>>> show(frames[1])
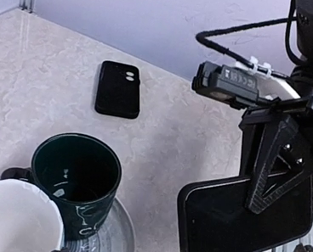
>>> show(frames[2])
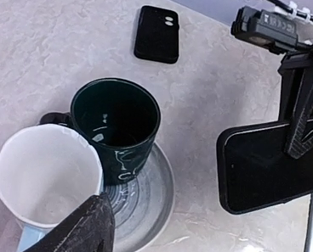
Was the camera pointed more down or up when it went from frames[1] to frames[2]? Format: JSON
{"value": "down"}
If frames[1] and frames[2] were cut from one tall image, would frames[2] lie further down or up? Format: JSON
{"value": "down"}
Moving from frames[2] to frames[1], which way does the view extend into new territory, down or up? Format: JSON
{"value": "up"}
